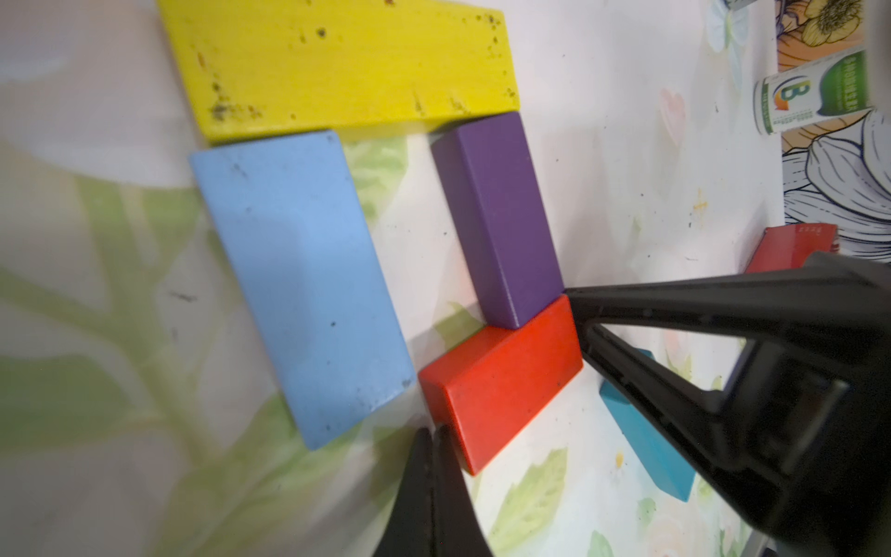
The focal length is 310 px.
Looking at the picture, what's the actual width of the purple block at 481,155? 3.1 cm
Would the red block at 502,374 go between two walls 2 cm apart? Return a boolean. False
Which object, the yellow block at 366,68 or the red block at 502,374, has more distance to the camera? The red block
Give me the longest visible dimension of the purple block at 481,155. 6.1 cm
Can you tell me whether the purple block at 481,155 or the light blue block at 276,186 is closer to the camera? The light blue block
